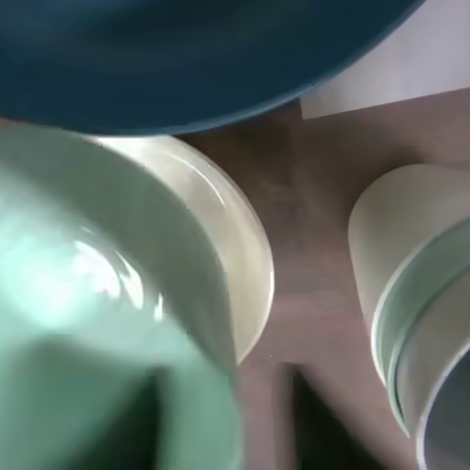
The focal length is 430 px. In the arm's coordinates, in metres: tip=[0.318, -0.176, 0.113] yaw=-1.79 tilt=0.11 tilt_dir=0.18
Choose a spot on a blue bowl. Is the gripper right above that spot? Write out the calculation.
Blue bowl: pixel (111, 67)
Where the gripper would land: (239, 217)
Error right in the picture ≈ -0.043 m
Error up in the picture ≈ 0.068 m
Picture right, in the arm's axes = (cos(yaw), sin(yaw)) = (cos(-1.79), sin(-1.79)) = (-0.217, -0.976)
Picture up, in the arm's axes = (-sin(yaw), cos(yaw)) = (0.976, -0.217)
Move = error right · picture right + error up · picture up = -0.043 · (-0.217, -0.976) + 0.068 · (0.976, -0.217) = (0.076, 0.027) m
New position = tip + move = (0.318, -0.176) + (0.076, 0.027) = (0.394, -0.149) m
Length of the move = √(0.076² + 0.027²) = 0.081 m
Lined up (within 0.02 m)? 0.081 ≥ 0.02, so no
